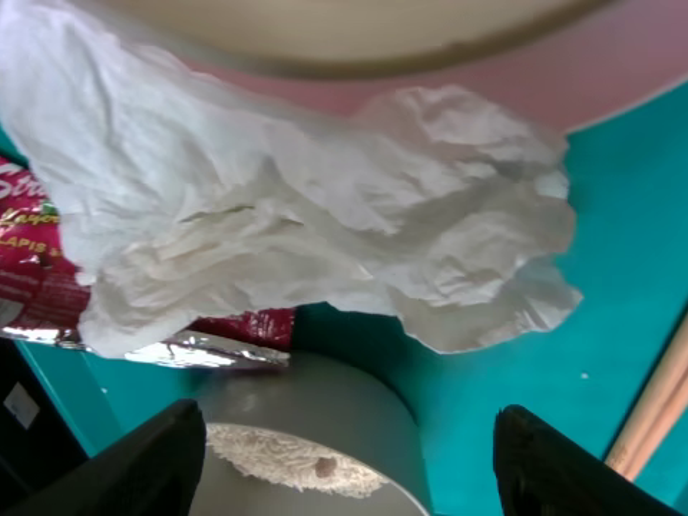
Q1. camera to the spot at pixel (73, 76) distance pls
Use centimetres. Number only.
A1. 9.0

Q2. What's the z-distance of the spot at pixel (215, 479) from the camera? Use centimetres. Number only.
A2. 22.2

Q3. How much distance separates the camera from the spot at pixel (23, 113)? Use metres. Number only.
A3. 0.092

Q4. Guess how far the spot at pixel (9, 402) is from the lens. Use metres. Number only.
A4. 0.220

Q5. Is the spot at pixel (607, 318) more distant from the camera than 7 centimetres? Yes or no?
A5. Yes

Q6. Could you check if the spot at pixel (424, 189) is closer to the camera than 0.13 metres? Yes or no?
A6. Yes

